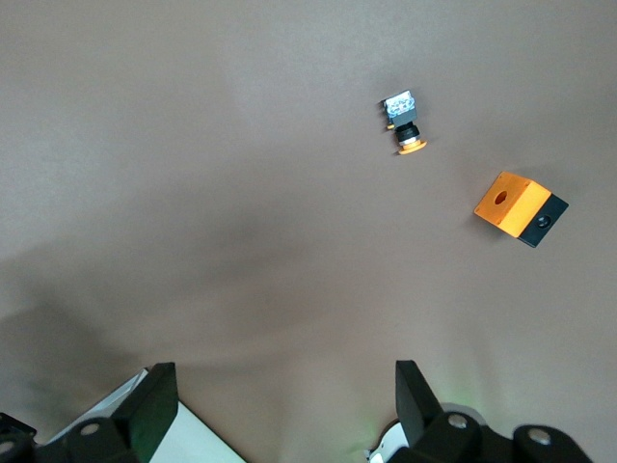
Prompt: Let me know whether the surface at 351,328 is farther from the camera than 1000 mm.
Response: no

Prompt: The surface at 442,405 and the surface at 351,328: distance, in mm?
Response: Estimated: 239 mm.

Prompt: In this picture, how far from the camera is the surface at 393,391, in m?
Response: It's about 0.654 m away.

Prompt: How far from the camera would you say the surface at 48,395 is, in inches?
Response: 24.9 in, roughly.

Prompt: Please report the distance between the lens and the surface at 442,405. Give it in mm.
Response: The depth is 668 mm.

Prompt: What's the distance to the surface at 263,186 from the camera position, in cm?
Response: About 53.2 cm.

